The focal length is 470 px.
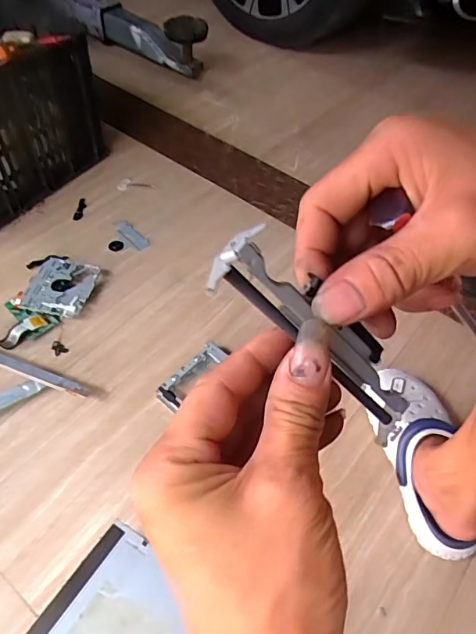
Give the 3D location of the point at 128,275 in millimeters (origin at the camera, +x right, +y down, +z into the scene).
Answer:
(-219, -83, 949)

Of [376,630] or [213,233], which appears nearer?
[376,630]

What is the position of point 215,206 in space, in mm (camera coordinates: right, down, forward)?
(-52, -254, 1092)

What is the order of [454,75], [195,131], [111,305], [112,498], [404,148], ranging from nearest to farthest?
1. [404,148]
2. [112,498]
3. [111,305]
4. [195,131]
5. [454,75]

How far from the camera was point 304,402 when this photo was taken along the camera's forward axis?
18.3 centimetres

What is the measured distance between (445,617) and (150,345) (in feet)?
1.97

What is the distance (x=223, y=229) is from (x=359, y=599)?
2.426 feet

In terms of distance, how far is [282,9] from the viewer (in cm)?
144.6

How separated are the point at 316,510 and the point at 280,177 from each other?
3.538 ft

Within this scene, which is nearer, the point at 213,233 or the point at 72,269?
the point at 72,269

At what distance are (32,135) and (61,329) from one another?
42.6cm

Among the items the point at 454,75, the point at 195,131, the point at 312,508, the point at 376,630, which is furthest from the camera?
the point at 454,75

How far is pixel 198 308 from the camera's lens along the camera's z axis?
2.936ft

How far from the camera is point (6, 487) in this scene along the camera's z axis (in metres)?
0.69

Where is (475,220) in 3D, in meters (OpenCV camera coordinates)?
(0.088, -0.036, 0.175)

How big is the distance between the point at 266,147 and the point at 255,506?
1.54 m

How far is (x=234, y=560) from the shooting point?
5.88 inches

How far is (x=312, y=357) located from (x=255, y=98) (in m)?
1.44

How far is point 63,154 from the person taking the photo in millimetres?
1069

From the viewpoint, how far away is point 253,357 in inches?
7.82

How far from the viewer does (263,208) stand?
42.40 inches

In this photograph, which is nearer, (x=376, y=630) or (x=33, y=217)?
(x=376, y=630)

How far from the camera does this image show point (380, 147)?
0.19 m
